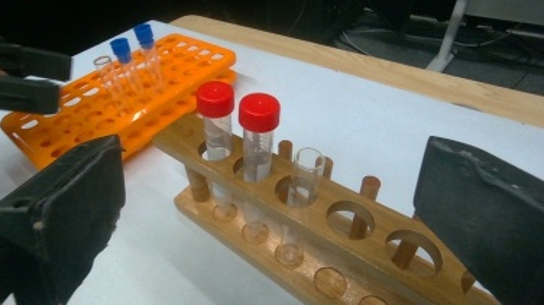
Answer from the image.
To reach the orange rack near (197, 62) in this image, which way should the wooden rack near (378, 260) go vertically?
Up
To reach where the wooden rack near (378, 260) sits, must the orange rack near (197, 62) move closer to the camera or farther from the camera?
Closer
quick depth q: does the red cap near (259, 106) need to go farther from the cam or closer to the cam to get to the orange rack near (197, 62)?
Farther
